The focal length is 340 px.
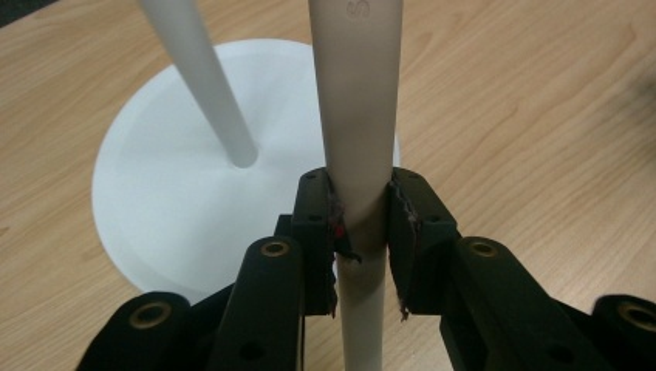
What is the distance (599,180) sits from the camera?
0.224 meters

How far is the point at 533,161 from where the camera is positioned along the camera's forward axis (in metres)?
0.232

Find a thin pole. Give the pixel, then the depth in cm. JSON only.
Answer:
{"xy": [205, 78], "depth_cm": 15.5}

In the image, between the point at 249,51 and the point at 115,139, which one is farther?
the point at 249,51

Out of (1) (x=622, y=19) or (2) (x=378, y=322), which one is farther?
(1) (x=622, y=19)

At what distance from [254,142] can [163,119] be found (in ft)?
0.253

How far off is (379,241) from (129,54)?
28.9 cm

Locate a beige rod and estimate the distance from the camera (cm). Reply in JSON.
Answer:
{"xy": [359, 101], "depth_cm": 7.8}

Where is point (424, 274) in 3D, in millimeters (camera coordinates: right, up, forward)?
(23, -21, 79)

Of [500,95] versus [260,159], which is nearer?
[260,159]

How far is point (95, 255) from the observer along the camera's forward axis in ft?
0.722

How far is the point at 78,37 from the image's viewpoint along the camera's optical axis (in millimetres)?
292

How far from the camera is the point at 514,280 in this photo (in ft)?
0.205

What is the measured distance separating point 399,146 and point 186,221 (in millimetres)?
154

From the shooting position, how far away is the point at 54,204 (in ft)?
0.771

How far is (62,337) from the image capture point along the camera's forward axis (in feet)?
0.662

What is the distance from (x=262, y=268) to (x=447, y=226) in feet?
0.136

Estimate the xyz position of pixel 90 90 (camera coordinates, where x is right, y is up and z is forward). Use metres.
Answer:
(-0.193, 0.078, 0.271)

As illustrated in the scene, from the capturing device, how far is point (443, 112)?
25.0 centimetres
